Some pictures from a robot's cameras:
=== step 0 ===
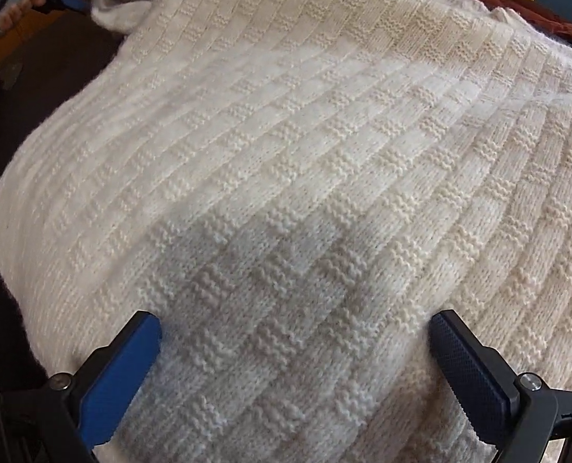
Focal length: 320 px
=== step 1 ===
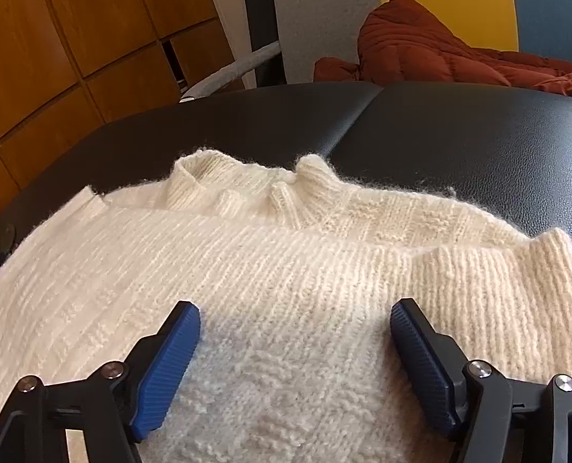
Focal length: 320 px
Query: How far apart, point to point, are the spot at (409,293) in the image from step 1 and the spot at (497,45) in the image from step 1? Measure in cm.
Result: 81.3
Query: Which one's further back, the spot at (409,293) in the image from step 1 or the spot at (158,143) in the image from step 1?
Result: spot at (158,143) in the image from step 1
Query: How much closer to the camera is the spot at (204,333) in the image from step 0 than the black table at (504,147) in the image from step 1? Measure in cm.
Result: 6.5
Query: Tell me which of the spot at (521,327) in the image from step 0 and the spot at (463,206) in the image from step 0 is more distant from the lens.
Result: spot at (463,206) in the image from step 0
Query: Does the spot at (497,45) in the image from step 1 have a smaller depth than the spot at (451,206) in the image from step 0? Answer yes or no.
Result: No
